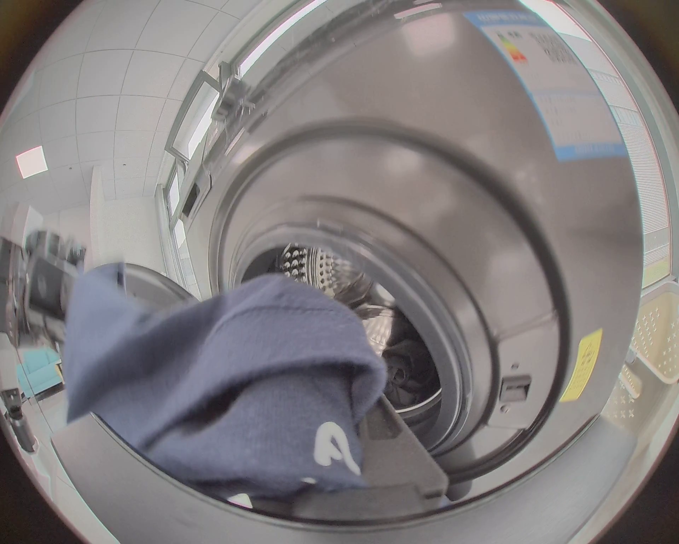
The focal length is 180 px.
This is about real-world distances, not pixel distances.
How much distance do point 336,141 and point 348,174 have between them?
2.6cm

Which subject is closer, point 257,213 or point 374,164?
point 374,164

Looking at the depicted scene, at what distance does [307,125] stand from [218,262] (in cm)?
24.2

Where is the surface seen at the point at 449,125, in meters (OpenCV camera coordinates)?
(0.058, -0.078, 0.073)

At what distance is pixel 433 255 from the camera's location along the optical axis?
10.3 cm

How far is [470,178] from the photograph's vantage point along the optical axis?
7.7 centimetres

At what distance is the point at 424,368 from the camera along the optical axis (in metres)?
0.290

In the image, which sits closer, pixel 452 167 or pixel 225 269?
pixel 452 167

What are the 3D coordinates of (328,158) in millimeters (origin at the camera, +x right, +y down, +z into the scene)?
(-9, -81, 119)

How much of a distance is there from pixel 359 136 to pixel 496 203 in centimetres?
9.0

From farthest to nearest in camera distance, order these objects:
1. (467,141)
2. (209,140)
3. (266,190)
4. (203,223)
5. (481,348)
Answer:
(203,223), (209,140), (266,190), (481,348), (467,141)

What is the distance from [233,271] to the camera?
23.8 centimetres

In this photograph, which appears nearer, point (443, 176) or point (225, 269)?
point (443, 176)

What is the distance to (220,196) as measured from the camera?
0.205 meters

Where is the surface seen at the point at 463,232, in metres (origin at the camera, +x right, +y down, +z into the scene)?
(0.068, -0.021, 0.089)

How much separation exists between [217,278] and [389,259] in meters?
0.288

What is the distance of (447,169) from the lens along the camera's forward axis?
0.082 meters

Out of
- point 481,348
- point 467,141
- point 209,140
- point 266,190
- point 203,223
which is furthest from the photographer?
point 203,223

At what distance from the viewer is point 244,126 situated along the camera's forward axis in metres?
0.145

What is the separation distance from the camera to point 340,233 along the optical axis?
130 mm

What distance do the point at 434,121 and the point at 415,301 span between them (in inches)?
4.23

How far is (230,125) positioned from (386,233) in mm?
214

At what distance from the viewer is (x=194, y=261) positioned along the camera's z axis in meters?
0.333
